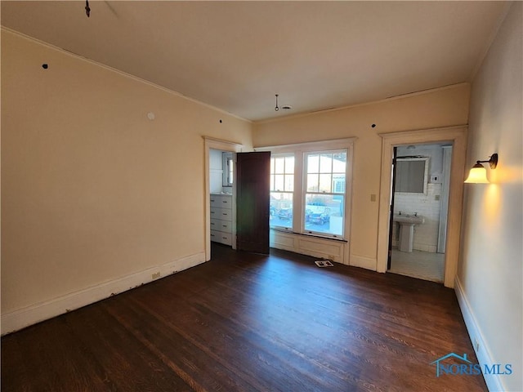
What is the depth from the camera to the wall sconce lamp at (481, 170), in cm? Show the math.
Opposite edges: (464, 183), (497, 153)
Actual span across the line of sight ≈ 35.9 cm
Apparent span = √((497 - 464)² + (183 - 153)²) = 45 px
Focal length ≈ 230 px
Distance from the camera = focal length × actual span / apparent span = 230 × 35.9 / 45 = 183.5 cm
